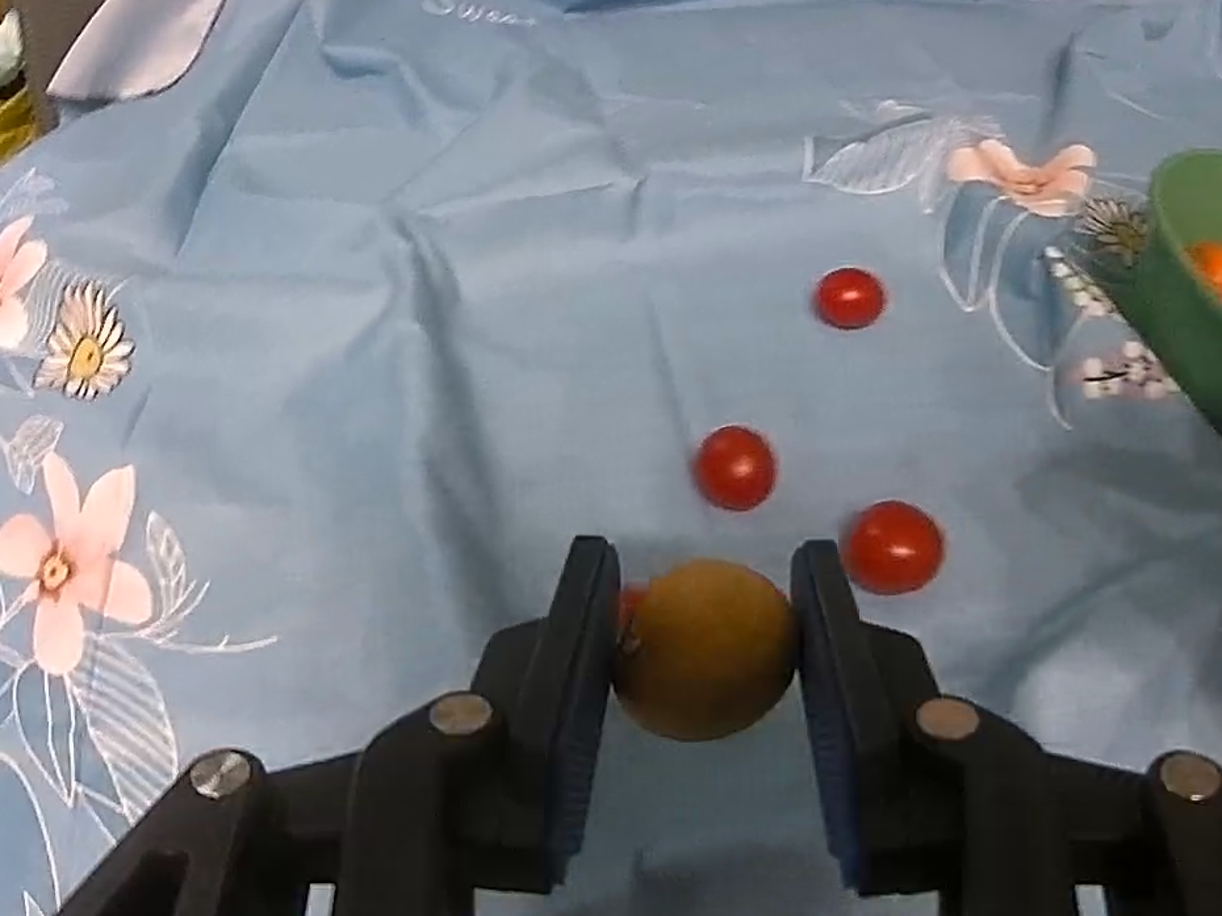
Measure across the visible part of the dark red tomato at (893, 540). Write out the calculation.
Physical size ≈ 3.0 cm
Opposite edges: (893, 501), (893, 594)
Size in the image = 594 - 501 = 93 px
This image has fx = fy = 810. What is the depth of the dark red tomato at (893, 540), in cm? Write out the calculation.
Depth = focal length × physical size / size in the image = 810 × 3.0 / 93 = 26.1 cm
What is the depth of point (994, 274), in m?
0.362
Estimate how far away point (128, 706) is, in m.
0.191
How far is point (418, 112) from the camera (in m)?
0.422
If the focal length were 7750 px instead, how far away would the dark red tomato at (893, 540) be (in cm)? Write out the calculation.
Depth = focal length × physical size / size in the image = 7750 × 3.0 / 93 = 250.0 cm
